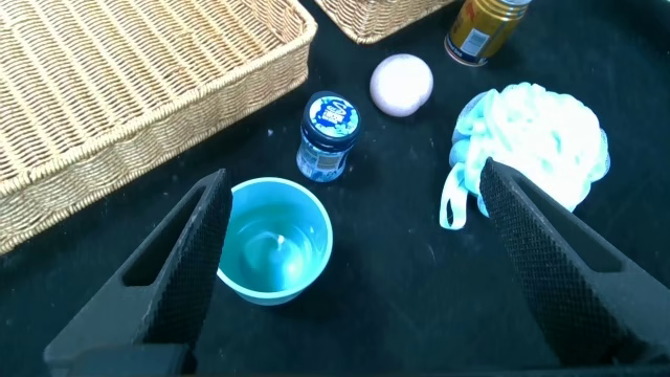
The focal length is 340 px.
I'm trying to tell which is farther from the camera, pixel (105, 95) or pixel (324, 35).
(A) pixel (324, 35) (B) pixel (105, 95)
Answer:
A
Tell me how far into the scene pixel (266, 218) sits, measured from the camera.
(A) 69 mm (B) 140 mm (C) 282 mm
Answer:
C
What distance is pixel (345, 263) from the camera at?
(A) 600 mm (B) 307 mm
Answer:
B
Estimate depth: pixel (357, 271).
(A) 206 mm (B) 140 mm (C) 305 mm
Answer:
C
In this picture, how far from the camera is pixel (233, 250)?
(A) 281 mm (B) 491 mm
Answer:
A
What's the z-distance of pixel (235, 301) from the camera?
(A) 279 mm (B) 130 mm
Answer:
A
